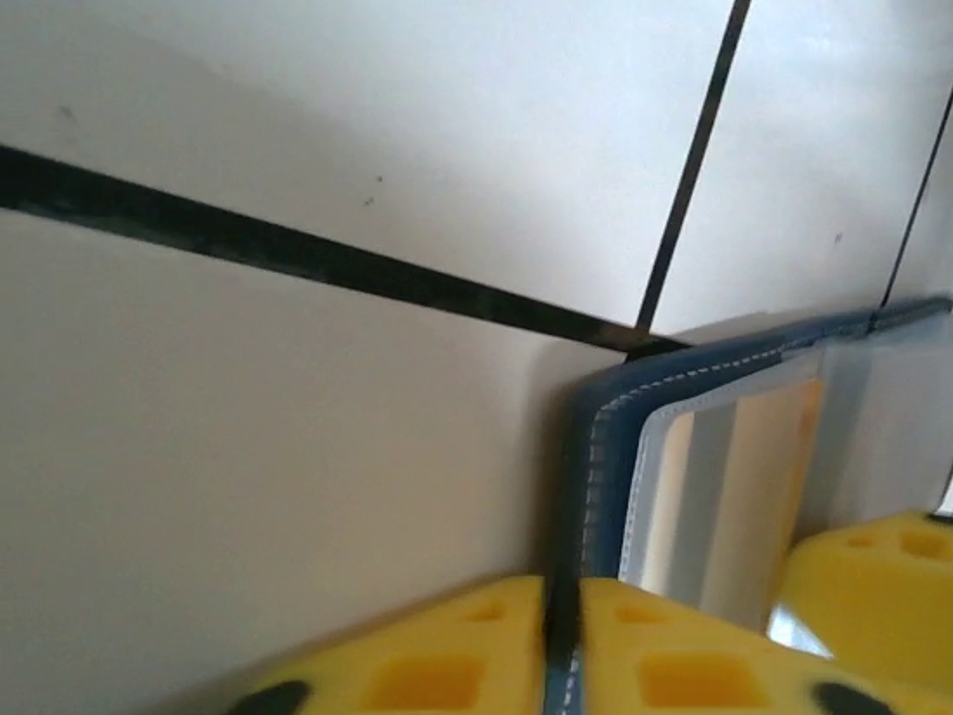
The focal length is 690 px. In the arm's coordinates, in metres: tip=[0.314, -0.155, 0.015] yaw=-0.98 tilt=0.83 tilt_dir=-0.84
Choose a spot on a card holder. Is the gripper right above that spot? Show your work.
Card holder: pixel (594, 443)
Going straight down, the gripper lands at: (529, 589)
Offset right in the picture ≈ 0.005 m
Offset up in the picture ≈ 0.024 m
Picture right, in the arm's axes = (cos(yaw), sin(yaw)) = (cos(-0.98), sin(-0.98)) = (0.557, -0.830)
Picture up, in the arm's axes = (-sin(yaw), cos(yaw)) = (0.830, 0.557)
Move = offset right · picture right + offset up · picture up = 0.005 · (0.557, -0.830) + 0.024 · (0.830, 0.557) = (0.023, 0.009) m
New position = tip + move = (0.314, -0.155) + (0.023, 0.009) = (0.337, -0.146) m
Distance to move = √(0.023² + 0.009²) = 0.025 m
Lined up (within 0.02 m)? 0.025 ≥ 0.02, so no
